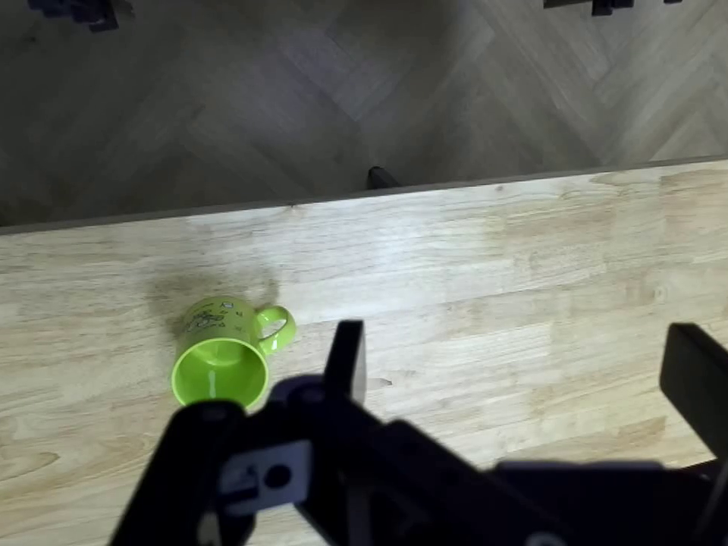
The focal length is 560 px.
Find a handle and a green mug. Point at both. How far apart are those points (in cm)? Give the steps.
Handle: pixel (274, 313), depth ≈ 58.2 cm
Green mug: pixel (219, 370), depth ≈ 59.5 cm
Offset in the image plane ≈ 8.7 cm
Depth offset = 59.5 - 58.2 = 1.3 cm
Distance = sqrt(offset in the image plane^2 + depth offset^2) = sqrt(8.7^2 + 1.3^2) = 8.8 cm
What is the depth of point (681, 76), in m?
1.417
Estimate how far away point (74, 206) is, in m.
1.134
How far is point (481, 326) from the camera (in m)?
0.695
